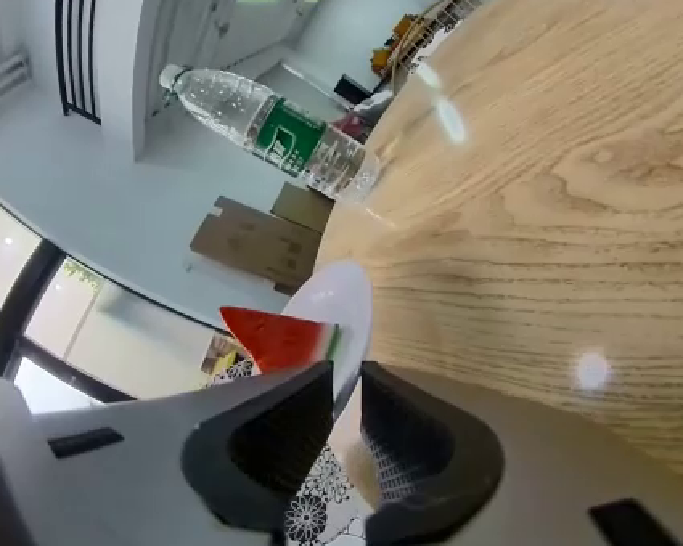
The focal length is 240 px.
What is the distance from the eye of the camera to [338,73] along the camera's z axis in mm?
4367

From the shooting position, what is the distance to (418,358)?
0.454 feet

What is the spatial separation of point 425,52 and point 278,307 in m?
2.294

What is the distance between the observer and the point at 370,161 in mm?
292

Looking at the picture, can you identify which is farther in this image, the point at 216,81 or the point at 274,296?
the point at 274,296

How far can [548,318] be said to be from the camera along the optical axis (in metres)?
0.081

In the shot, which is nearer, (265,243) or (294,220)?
(265,243)

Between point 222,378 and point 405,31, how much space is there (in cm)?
625.6

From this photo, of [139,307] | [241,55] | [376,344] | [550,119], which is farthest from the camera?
[241,55]

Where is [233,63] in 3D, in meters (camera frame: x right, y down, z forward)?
(-1.854, -3.468, 3.023)

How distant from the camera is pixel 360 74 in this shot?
437.8 centimetres

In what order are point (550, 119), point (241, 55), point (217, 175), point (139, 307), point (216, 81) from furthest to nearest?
1. point (241, 55)
2. point (217, 175)
3. point (139, 307)
4. point (216, 81)
5. point (550, 119)

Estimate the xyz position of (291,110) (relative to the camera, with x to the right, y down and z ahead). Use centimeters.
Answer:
(-5.9, -18.8, 24.3)

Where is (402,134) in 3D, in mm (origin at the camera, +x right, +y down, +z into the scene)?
(80, -181, 282)

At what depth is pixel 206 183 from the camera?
2.393m

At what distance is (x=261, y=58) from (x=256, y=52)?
32.8 cm

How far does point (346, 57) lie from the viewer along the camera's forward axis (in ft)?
13.386

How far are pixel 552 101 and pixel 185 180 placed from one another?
9.724 feet

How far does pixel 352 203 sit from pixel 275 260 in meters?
2.042

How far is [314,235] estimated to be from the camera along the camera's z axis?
2612mm

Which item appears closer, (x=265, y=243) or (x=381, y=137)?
(x=381, y=137)

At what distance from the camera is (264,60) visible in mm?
3730

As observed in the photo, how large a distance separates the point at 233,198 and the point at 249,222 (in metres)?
0.539
